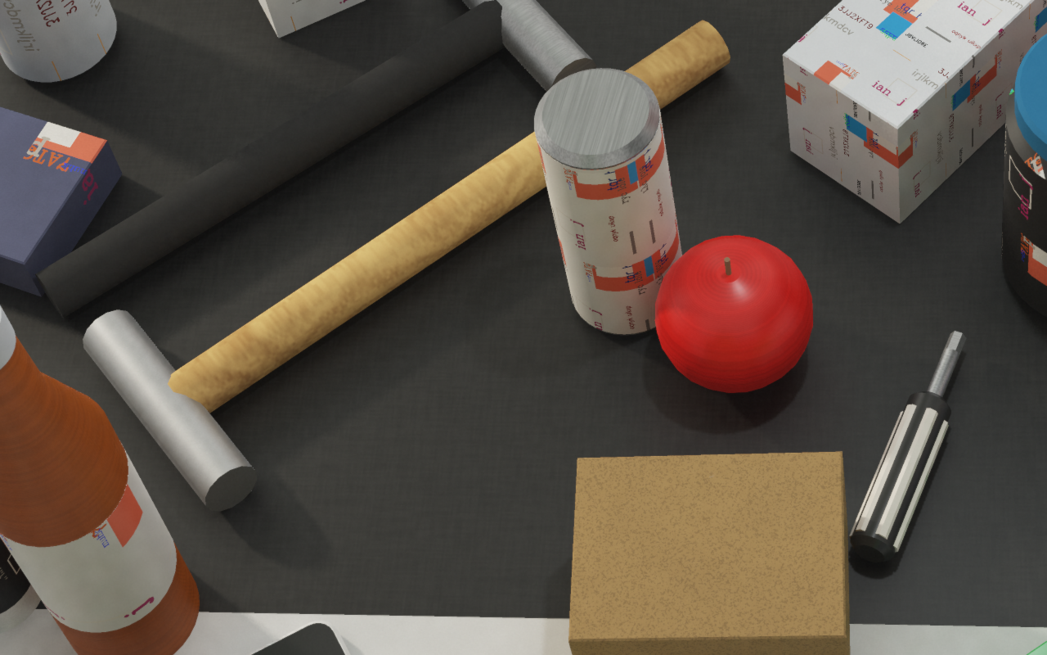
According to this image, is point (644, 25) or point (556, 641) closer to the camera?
point (556, 641)

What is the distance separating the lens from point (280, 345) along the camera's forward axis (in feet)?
3.729

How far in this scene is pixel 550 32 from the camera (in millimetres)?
1208

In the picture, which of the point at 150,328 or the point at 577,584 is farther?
the point at 150,328

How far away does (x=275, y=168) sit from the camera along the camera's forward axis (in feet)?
3.918

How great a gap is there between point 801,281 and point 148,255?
0.314 metres

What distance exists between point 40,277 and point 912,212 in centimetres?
40.8

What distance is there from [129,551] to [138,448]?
0.446 feet

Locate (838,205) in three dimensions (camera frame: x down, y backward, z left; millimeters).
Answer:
(-56, -1160, -147)

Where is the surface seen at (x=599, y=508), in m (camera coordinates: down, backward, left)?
(0.074, -1.013, -0.031)

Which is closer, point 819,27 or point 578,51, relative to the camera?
point 819,27

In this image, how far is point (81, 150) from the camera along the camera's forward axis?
120.6cm

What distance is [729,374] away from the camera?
1074 mm

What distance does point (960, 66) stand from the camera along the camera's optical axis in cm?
110.3

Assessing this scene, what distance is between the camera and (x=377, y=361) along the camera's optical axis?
114.8 centimetres

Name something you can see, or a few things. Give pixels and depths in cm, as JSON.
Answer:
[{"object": "screwdriver", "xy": [905, 464], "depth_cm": 105.7}, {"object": "hammer", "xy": [336, 296], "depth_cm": 114.3}]

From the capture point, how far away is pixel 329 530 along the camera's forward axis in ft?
3.617

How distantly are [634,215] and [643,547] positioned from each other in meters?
0.148
